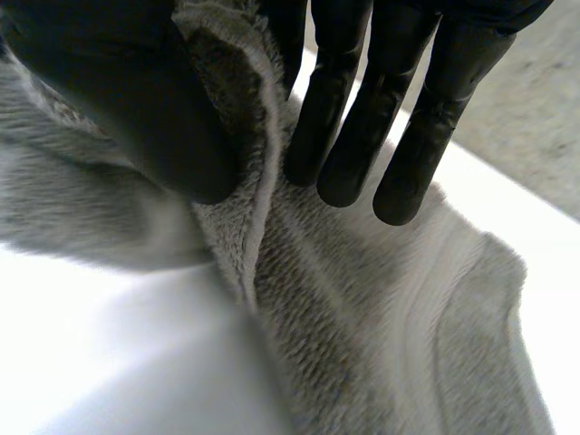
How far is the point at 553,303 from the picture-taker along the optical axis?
278 millimetres

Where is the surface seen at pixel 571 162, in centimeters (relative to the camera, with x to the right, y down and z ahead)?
(42.8, -7.8, 53.2)

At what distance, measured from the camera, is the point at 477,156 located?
0.615m

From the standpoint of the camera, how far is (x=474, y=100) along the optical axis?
60.1 centimetres

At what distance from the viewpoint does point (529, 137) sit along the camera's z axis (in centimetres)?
56.0

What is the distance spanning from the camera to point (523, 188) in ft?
1.875

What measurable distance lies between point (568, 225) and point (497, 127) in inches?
7.41

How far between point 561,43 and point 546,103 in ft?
0.271

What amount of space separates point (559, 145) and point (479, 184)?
18.7 centimetres

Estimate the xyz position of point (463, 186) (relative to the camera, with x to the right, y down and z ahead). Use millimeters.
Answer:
(211, -34, 426)

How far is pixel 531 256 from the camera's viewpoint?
33.6cm

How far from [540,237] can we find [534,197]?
0.635ft

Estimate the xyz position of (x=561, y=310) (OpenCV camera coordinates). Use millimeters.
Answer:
(213, 74, 274)

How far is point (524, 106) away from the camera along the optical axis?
55.7 centimetres

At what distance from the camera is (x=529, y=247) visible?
0.354 metres

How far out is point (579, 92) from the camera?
51.1 cm

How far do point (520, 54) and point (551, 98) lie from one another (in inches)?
3.24

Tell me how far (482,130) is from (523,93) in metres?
0.078
